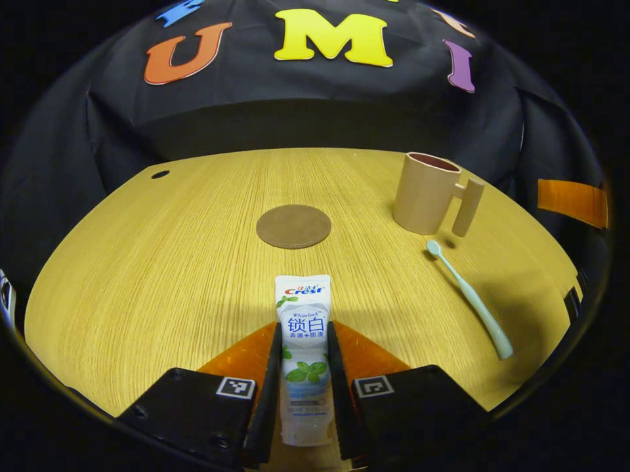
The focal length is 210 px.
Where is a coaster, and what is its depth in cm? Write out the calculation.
Location: (293, 226)
Edge pixels: (256, 227), (331, 227)
Span in the image = 331 - 256 = 75 px
Physical span ≈ 8.9 cm
Distance = focal length · physical span / span in the image = 210 · 8.9 / 75 = 24.9 cm
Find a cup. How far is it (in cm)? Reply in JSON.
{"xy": [425, 193], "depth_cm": 20.2}
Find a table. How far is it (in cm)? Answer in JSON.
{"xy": [151, 275], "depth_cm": 17.6}
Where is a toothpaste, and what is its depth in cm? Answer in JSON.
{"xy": [303, 328], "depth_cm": 12.9}
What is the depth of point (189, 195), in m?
0.316
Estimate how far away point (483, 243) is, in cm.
22.5
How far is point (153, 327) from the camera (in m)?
0.132
